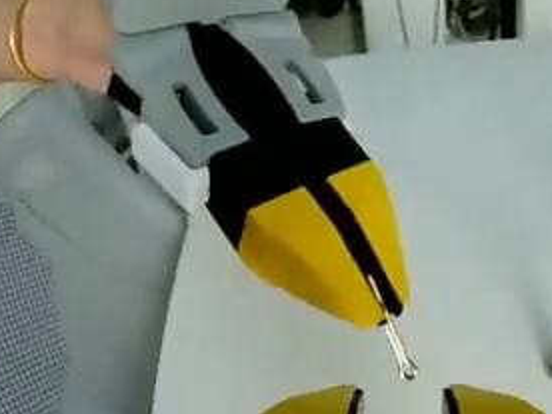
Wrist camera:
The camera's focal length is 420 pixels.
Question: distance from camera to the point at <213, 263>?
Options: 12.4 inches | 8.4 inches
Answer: 12.4 inches

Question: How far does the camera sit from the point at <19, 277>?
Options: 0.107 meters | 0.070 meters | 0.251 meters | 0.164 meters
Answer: 0.251 meters

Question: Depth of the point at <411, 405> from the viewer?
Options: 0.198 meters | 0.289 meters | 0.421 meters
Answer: 0.198 meters

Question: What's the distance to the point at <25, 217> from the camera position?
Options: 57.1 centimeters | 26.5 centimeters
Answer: 26.5 centimeters

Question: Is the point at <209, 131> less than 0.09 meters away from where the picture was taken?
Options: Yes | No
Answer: No

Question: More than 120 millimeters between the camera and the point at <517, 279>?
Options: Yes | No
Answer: Yes

